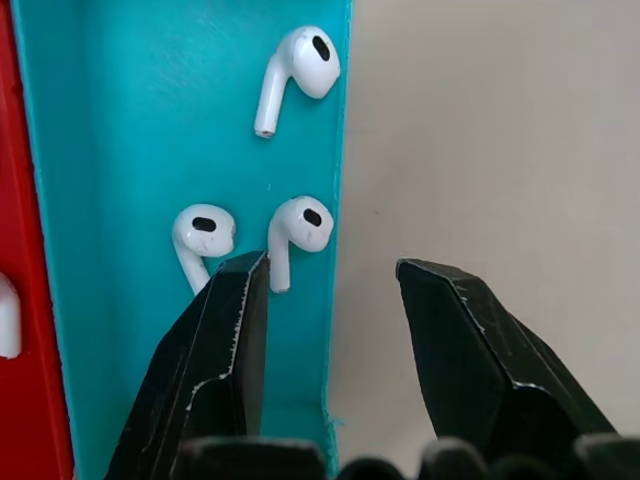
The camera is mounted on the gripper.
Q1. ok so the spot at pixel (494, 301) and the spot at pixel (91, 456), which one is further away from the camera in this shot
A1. I'd go with the spot at pixel (91, 456).

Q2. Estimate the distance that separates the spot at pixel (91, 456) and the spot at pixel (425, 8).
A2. Just about 14.8cm.

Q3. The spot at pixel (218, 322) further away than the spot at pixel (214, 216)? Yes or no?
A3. no

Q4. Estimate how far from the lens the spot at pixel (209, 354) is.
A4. It's about 6.2cm away.

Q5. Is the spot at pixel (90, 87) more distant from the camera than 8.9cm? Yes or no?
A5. yes

